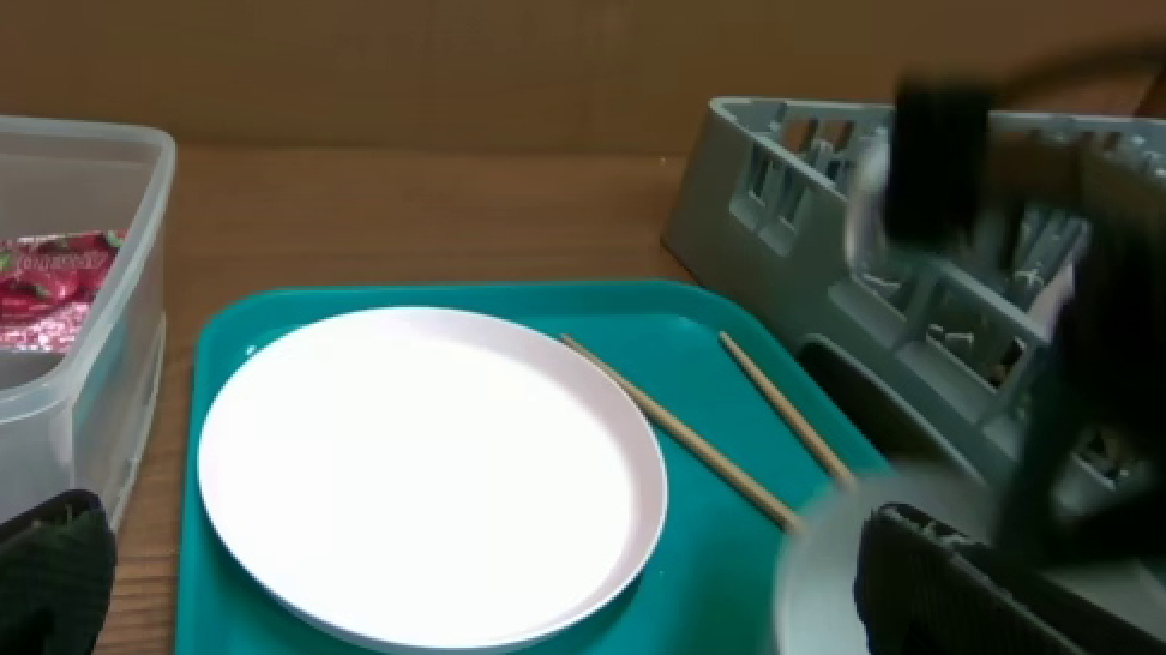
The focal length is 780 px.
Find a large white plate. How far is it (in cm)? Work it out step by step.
Position in the image: (435, 481)
Edge pixels: (200, 482), (665, 482)
Apparent span = 665 - 200 = 465 px
Actual span ≈ 18.4 cm
Depth = focal length × actual span / apparent span = 780 × 18.4 / 465 = 30.9 cm
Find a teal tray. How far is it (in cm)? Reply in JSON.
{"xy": [675, 637], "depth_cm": 27.9}
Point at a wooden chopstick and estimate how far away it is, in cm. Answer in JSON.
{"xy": [704, 449], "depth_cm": 36.1}
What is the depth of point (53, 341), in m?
0.325
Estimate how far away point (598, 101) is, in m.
0.660
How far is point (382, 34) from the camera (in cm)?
58.3
